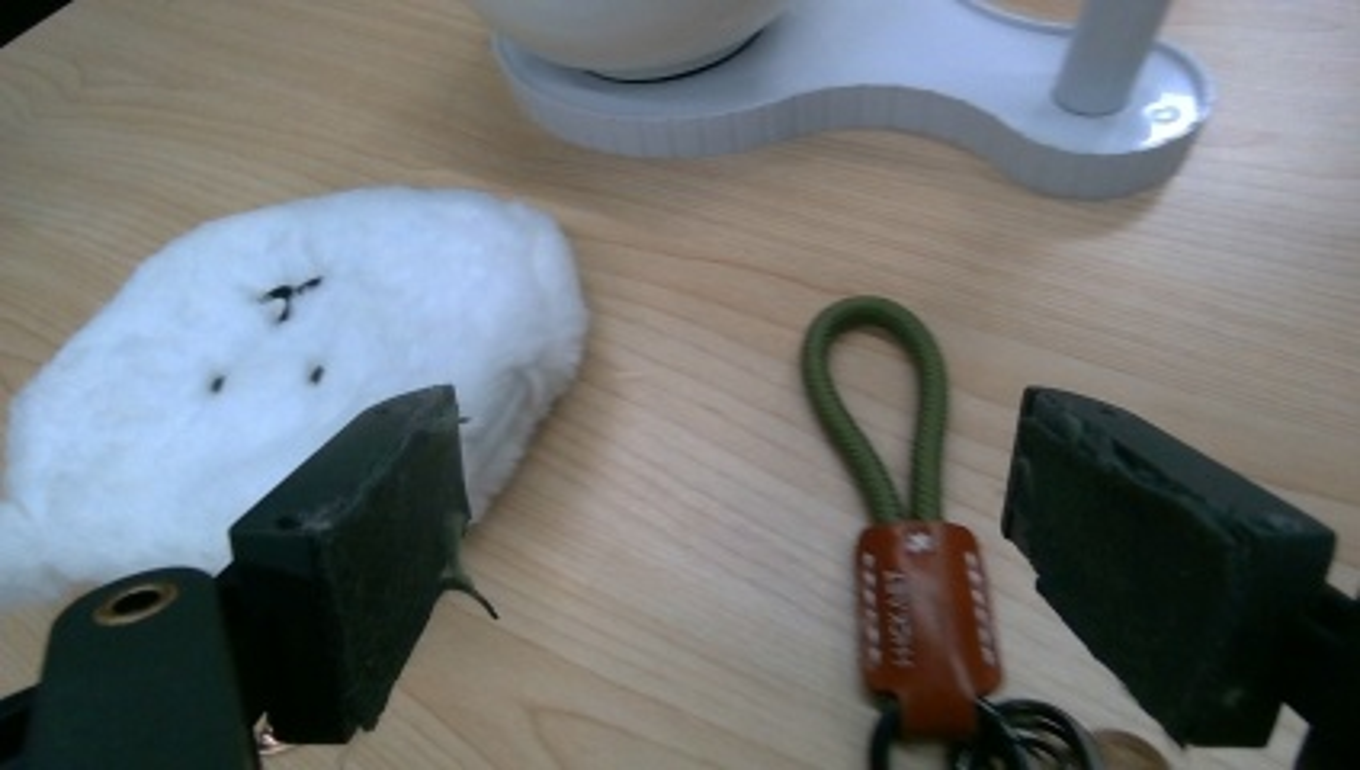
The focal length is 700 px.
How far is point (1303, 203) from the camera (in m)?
0.182
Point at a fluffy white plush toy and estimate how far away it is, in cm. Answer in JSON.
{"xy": [328, 303], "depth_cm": 17.7}
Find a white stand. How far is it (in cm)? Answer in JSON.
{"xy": [1079, 104], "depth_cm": 19.0}
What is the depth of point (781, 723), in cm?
13.6
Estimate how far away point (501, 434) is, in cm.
16.2
